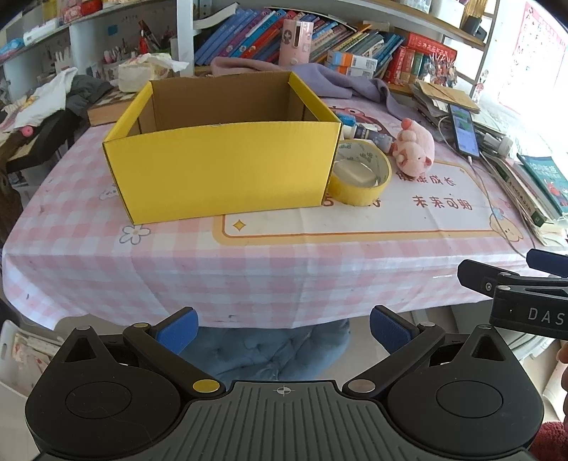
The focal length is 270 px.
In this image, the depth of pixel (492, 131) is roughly 54.3 centimeters.
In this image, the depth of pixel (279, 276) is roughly 30.0 centimeters.
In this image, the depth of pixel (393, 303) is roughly 39.9 centimeters.
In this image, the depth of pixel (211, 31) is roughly 58.0 centimeters.
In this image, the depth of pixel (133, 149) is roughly 22.2 centimeters.
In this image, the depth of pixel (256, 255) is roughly 28.2 centimeters.
